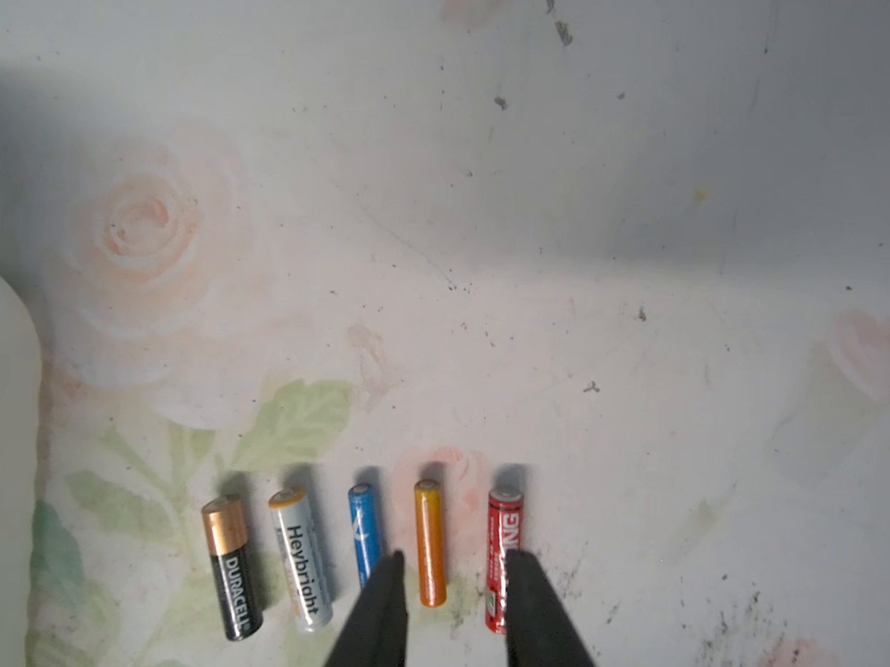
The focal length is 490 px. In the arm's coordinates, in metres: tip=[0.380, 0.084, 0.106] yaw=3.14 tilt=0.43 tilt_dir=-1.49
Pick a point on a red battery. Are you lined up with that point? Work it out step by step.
Red battery: at (506, 498)
Spot straight below the gripper: (450, 421)
Offset right in the image ≈ 0.021 m
Offset up in the image ≈ -0.024 m
Image right, in the arm's axes = (cos(yaw), sin(yaw)) = (cos(3.14), sin(3.14)) = (-1.000, 0.002)
Image up, in the arm's axes = (-sin(yaw), cos(yaw)) = (-0.002, -1.000)
Move = offset right · image right + offset up · image up = 0.021 · (-1.000, 0.002) + (-0.024) · (-0.002, -1.000) = (-0.021, 0.024) m
New position = tip + move = (0.380, 0.084) + (-0.021, 0.024) = (0.359, 0.108) m
Distance to move = √((-0.021)² + 0.024²) = 0.032 m
Lined up (within 0.02 m)? 0.032 ≥ 0.02, so no
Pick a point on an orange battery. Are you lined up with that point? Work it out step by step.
Orange battery: at (424, 492)
Spot straight below the gripper: (450, 421)
Offset right in the image ≈ -0.010 m
Offset up in the image ≈ -0.023 m
Image right, in the arm's axes = (cos(yaw), sin(yaw)) = (cos(3.14), sin(3.14)) = (-1.000, 0.002)
Image up, in the arm's axes = (-sin(yaw), cos(yaw)) = (-0.002, -1.000)
Move = offset right · image right + offset up · image up = -0.010 · (-1.000, 0.002) + (-0.023) · (-0.002, -1.000) = (0.010, 0.023) m
New position = tip + move = (0.380, 0.084) + (0.010, 0.023) = (0.390, 0.107) m
Distance to move = √(0.010² + 0.023²) = 0.025 m
Lined up (within 0.02 m)? 0.025 ≥ 0.02, so no
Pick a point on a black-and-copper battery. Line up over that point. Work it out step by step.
Black-and-copper battery: at (227, 528)
Spot straight below the gripper: (450, 421)
Offset right in the image ≈ -0.084 m
Offset up in the image ≈ -0.036 m
Image right, in the arm's axes = (cos(yaw), sin(yaw)) = (cos(3.14), sin(3.14)) = (-1.000, 0.002)
Image up, in the arm's axes = (-sin(yaw), cos(yaw)) = (-0.002, -1.000)
Move = offset right · image right + offset up · image up = -0.084 · (-1.000, 0.002) + (-0.036) · (-0.002, -1.000) = (0.084, 0.036) m
New position = tip + move = (0.380, 0.084) + (0.084, 0.036) = (0.464, 0.120) m
Distance to move = √(0.084² + 0.036²) = 0.091 m
Lined up before the move (within 0.02 m)? 0.091 ≥ 0.02, so no
